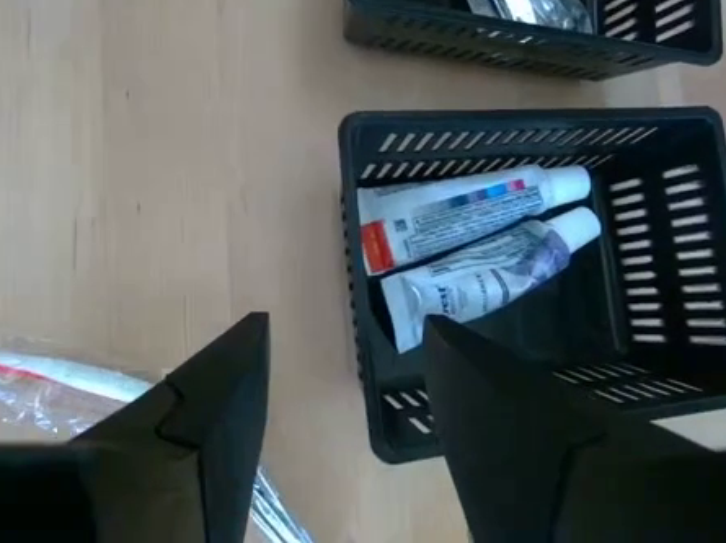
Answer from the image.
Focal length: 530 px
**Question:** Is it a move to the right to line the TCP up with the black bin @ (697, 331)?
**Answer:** yes

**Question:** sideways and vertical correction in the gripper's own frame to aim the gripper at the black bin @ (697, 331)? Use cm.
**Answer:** Shift 14.9 cm to the right and 5.1 cm down.

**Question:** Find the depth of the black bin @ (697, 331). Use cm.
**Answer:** Maybe 21.2 cm.

